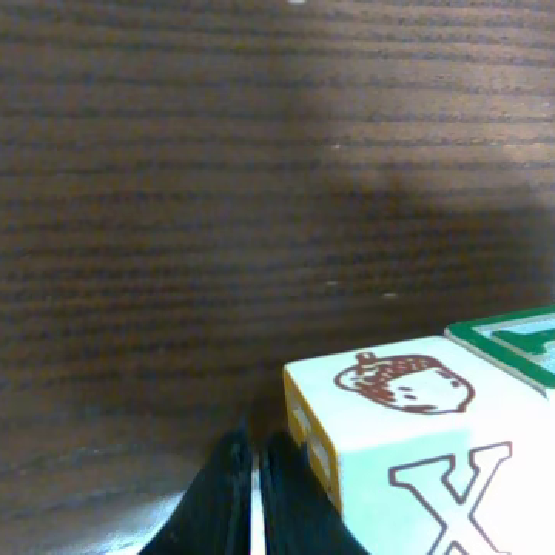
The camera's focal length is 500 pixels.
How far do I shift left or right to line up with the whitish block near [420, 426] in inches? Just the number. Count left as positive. -1
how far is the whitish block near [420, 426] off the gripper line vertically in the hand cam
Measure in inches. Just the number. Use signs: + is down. -1
